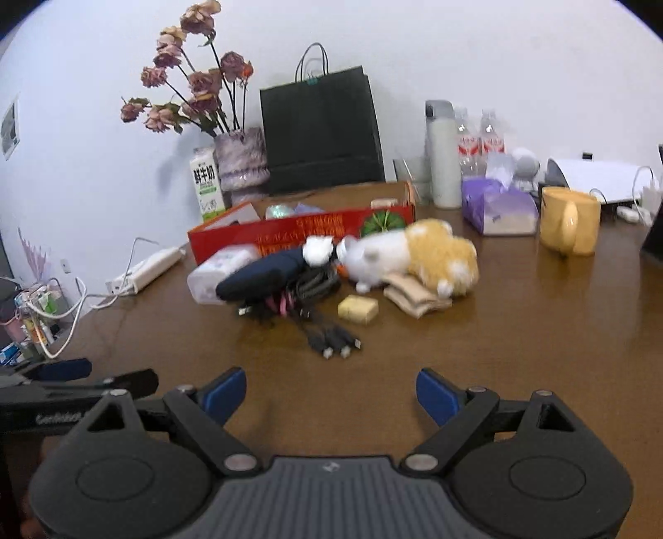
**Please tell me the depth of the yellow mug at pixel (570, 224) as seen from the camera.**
Approximately 27.3 cm.

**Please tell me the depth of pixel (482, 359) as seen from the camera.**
Approximately 19.8 cm.

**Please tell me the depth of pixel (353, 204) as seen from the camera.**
Approximately 56.1 cm.

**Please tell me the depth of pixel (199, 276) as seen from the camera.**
Approximately 33.3 cm.

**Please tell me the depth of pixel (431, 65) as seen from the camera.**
Approximately 53.3 cm.

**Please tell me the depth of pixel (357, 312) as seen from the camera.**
Approximately 26.2 cm.

